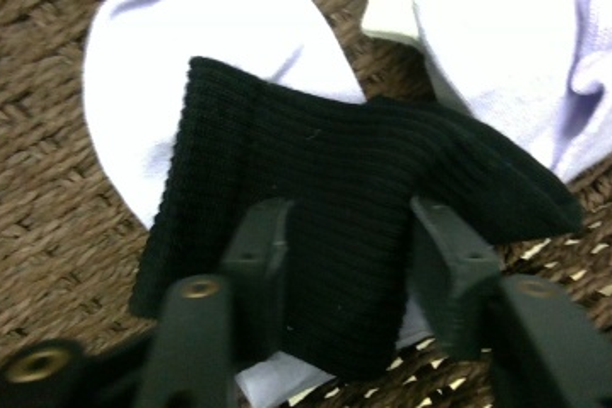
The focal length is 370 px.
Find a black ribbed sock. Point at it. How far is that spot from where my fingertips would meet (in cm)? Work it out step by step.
Where the fingertips would meet: pixel (342, 228), depth ≈ 11.4 cm
Black ribbed sock: pixel (274, 141), depth ≈ 9.9 cm
Ahead = object depth − fingertip depth = 9.9 − 11.4 = -1.5 cm
Right of the fingertips ≈ -1.9 cm
Down from the fingertips ≈ -2.4 cm
Total distance = √(ahead² + right² + down²) = √((-1.5)² + (-1.9)² + (-2.4)²) = 3.4 cm
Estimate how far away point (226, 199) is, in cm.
9.9
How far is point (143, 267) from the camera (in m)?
0.098
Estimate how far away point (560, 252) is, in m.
0.128
